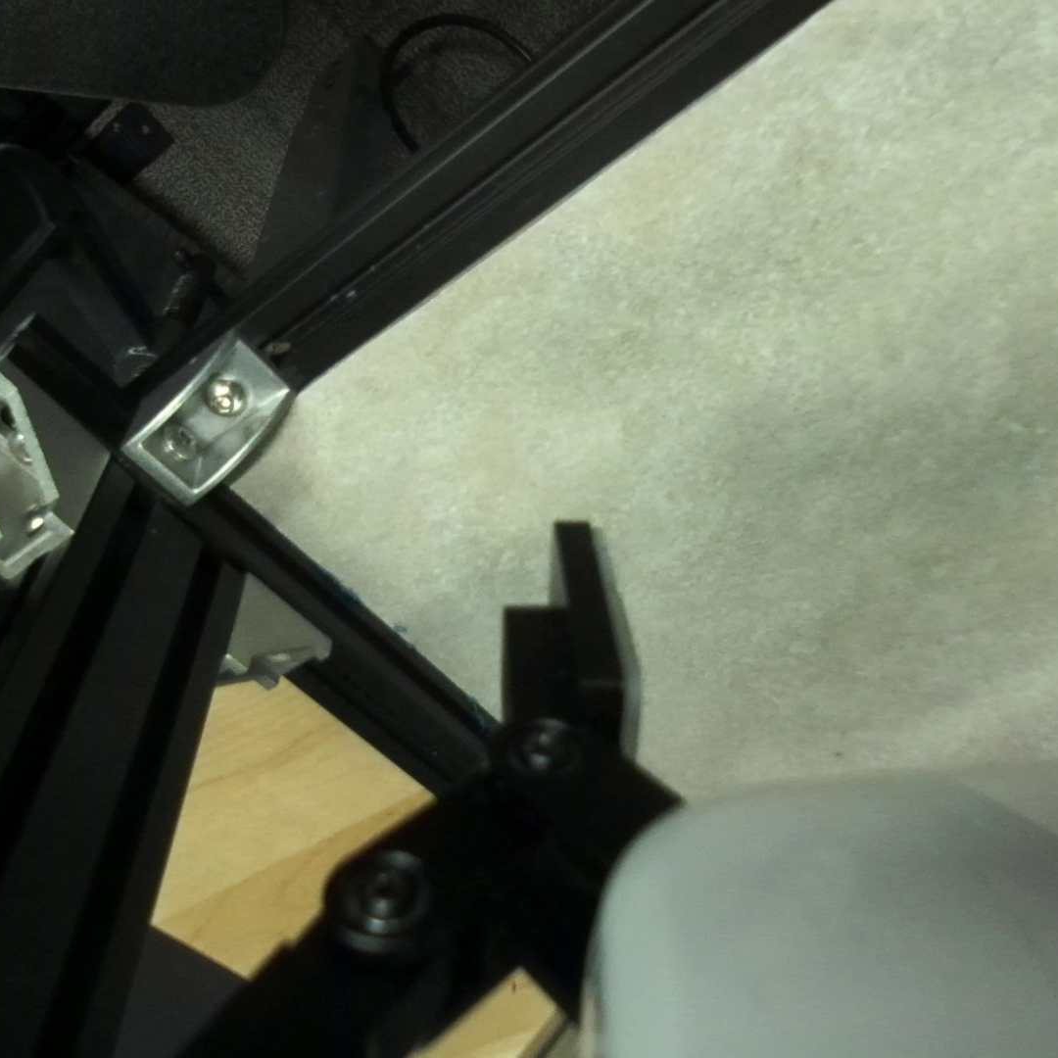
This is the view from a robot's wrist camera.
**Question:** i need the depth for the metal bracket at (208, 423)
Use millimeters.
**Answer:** It's about 227 millimeters away.

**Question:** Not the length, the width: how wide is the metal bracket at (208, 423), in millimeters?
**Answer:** 20 millimeters wide.

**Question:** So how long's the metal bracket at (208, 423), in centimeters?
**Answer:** That's around 3.5 centimeters.

